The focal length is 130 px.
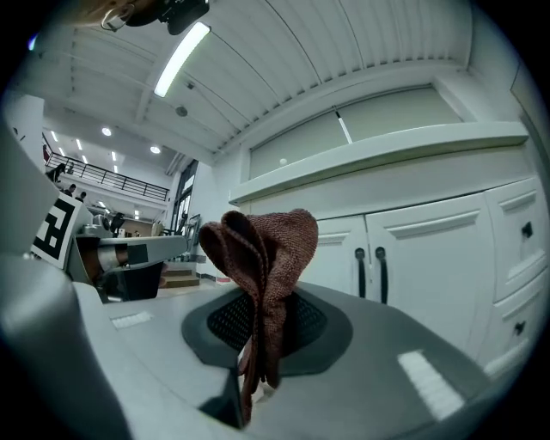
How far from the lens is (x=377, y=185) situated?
22.0 centimetres

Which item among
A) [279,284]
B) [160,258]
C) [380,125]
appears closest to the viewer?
[279,284]

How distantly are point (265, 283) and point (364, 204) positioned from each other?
0.818 feet

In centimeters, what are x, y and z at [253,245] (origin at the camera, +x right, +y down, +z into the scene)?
(-1.2, 1.9, 8.0)

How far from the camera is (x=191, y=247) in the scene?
2738 millimetres

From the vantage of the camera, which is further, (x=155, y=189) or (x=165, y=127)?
(x=155, y=189)

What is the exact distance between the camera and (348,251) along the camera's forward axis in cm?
23.1

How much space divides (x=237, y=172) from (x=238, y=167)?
0.387 ft

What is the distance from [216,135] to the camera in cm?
248.5

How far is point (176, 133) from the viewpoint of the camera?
2.202 m

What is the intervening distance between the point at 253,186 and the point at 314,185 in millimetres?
177

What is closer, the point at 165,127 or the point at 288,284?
the point at 288,284

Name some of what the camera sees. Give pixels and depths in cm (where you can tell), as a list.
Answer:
- cloth [265,257]: 7.9 cm
- cabinet doors [413,266]

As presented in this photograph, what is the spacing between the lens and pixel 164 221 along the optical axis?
17.501ft

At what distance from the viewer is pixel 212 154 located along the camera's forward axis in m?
3.036

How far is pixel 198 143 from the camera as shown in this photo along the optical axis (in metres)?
2.613

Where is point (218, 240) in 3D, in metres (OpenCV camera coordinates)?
(-0.034, 0.015, 0.076)

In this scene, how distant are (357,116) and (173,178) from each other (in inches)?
322.08
